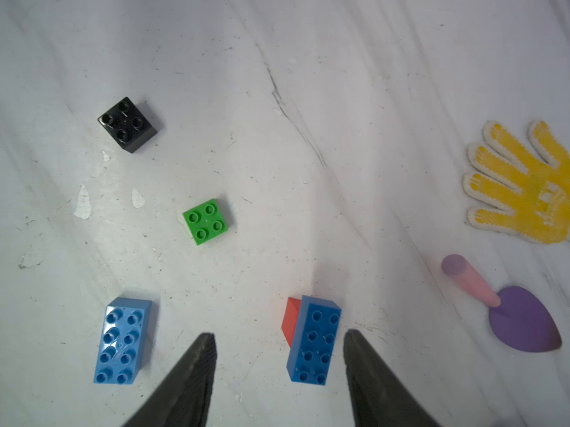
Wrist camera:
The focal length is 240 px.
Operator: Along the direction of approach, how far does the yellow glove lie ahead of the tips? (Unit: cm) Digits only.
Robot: 23.5
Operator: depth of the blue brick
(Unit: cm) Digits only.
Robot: 20.4
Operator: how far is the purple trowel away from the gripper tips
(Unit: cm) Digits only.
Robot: 38.7
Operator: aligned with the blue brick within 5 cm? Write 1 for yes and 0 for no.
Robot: 0
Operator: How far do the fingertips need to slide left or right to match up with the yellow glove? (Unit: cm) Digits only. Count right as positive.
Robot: 33.5
